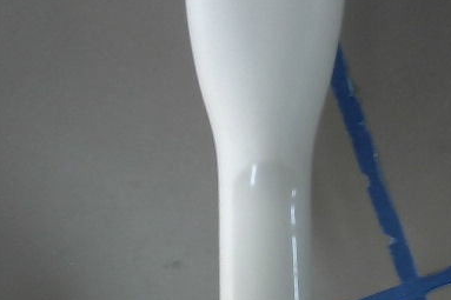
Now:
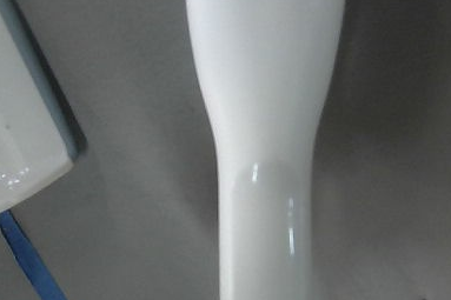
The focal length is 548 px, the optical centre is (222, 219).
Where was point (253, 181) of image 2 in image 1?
moved
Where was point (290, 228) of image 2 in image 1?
moved
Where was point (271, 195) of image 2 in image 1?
moved
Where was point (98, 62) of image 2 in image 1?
out of view
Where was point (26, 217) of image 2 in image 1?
out of view
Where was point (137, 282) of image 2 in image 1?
out of view
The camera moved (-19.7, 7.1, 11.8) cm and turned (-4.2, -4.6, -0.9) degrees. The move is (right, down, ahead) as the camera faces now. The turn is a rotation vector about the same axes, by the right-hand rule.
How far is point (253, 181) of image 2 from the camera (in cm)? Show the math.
In image 1: it moved, so can't triangulate
Estimated depth: about 13.4 cm
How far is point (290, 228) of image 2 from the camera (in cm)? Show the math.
In image 1: it moved, so can't triangulate
Estimated depth: about 13.5 cm
